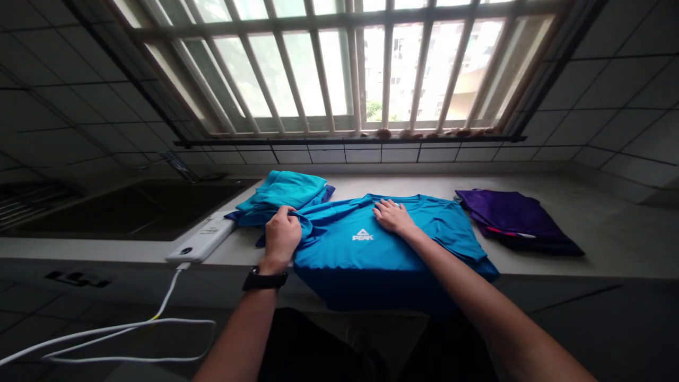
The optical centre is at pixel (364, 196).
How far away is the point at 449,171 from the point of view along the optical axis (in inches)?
28.79

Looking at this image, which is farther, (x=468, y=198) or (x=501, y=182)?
(x=501, y=182)

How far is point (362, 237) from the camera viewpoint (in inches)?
15.79

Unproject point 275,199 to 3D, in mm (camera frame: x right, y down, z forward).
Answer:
(-207, 10, 388)

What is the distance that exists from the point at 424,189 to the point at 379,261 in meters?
0.377

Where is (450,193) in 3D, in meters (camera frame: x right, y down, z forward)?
(0.291, -0.011, 0.564)

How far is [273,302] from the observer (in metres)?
0.255

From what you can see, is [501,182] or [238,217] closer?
[238,217]

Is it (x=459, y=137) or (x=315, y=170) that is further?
(x=315, y=170)

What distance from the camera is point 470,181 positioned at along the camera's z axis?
648mm

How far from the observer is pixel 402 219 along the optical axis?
1.331 feet

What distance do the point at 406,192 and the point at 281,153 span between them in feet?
1.812

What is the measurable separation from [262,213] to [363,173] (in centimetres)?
48.0

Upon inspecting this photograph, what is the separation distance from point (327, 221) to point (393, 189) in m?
0.285

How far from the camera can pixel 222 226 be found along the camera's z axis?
0.417m

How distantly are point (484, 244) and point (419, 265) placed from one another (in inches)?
6.49

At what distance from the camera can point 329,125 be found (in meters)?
0.618

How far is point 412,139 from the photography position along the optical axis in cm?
62.9

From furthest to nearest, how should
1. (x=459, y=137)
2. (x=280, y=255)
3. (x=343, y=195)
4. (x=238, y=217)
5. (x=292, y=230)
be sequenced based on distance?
(x=459, y=137)
(x=343, y=195)
(x=238, y=217)
(x=292, y=230)
(x=280, y=255)

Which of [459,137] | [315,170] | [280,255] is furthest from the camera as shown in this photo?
[315,170]

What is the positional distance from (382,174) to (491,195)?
16.21 inches

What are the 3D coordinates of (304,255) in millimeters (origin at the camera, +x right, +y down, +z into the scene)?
(-129, 169, 357)

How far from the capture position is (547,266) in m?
0.325
